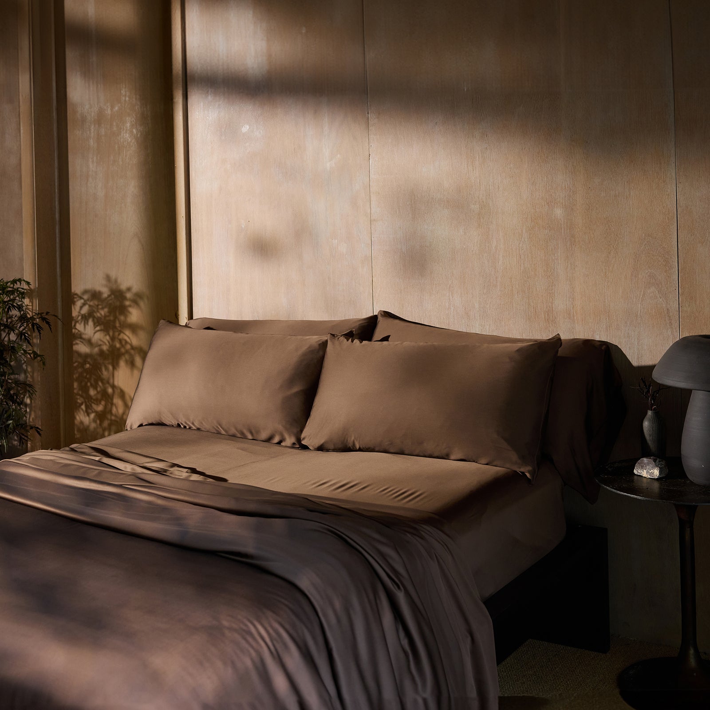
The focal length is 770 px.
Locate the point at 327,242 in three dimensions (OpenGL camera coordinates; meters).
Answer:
(-0.12, 0.50, -3.47)

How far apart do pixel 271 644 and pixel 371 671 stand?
0.26 m

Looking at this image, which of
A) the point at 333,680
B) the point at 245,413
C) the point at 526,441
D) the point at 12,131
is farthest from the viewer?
the point at 12,131

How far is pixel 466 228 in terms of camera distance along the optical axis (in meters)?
3.07

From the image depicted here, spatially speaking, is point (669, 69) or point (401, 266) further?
point (401, 266)

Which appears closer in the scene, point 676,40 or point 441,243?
point 676,40

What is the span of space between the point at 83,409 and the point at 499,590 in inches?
96.2

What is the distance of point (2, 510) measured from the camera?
6.70 ft

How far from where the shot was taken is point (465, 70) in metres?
3.06

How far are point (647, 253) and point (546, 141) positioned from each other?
22.4 inches

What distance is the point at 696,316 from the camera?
263 cm

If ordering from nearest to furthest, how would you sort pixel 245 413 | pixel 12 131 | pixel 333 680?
pixel 333 680
pixel 245 413
pixel 12 131

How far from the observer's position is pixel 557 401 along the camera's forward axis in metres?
2.61

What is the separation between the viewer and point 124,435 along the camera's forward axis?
10.0ft

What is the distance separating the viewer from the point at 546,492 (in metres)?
2.48

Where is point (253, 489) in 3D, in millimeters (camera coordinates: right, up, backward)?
(-275, -365, -2090)

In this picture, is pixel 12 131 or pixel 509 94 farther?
pixel 12 131

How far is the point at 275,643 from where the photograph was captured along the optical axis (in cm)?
143

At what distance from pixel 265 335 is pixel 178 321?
111cm

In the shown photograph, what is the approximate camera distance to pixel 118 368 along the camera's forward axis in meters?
3.94

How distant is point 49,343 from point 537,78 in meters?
2.47

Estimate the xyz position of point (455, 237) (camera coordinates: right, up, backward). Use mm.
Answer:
(404, 471, -3096)

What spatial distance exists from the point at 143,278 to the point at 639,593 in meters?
2.75
